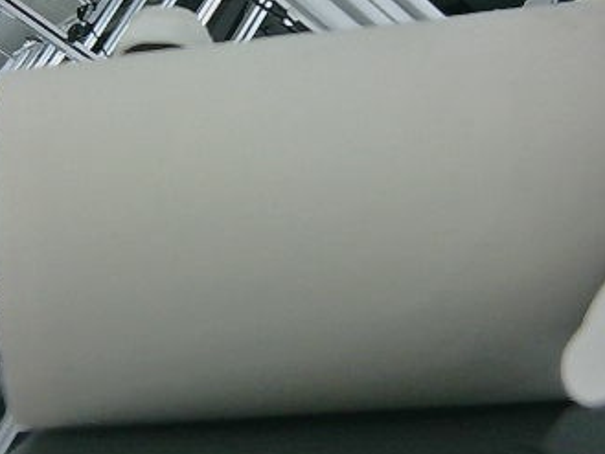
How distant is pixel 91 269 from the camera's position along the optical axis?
0.400 feet

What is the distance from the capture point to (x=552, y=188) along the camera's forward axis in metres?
0.117

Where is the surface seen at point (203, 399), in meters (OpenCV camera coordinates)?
(-0.014, 0.025, 0.128)

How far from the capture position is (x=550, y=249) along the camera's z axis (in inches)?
4.63

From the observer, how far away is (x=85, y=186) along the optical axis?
4.82 inches

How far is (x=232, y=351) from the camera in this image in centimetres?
12.4

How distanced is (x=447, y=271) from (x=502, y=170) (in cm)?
1.6

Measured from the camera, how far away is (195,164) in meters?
0.121

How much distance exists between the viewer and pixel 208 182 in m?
0.120

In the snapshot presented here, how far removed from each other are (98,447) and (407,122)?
67 millimetres

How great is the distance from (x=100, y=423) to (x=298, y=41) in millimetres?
67

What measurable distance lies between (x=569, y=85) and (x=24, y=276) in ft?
0.271

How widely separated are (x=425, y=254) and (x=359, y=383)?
2.2 centimetres

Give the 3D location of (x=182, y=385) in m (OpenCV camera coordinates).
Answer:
(-0.017, 0.023, 0.127)

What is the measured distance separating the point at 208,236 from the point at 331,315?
0.020 metres

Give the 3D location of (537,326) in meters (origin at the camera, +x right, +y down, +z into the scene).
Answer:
(0.033, 0.014, 0.121)

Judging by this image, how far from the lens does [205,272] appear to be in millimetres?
120

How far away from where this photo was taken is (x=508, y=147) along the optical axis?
11.8 centimetres
